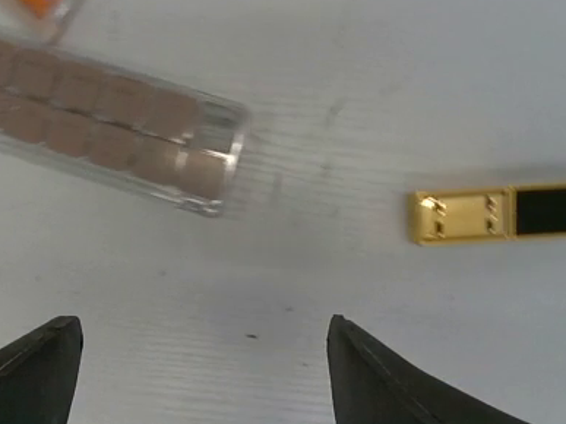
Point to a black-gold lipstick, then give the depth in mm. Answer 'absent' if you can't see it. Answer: column 508, row 212, 232 millimeters
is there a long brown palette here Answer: Yes
